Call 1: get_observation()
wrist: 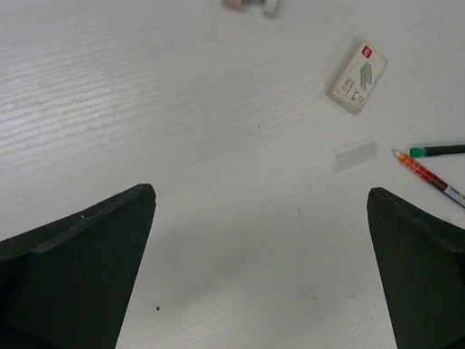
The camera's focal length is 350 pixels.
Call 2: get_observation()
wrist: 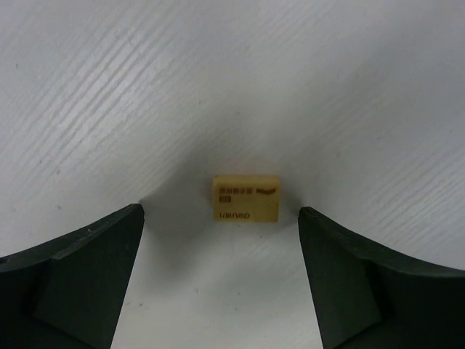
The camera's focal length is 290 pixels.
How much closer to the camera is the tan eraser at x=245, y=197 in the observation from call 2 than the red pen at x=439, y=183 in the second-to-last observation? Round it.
0.19 m.
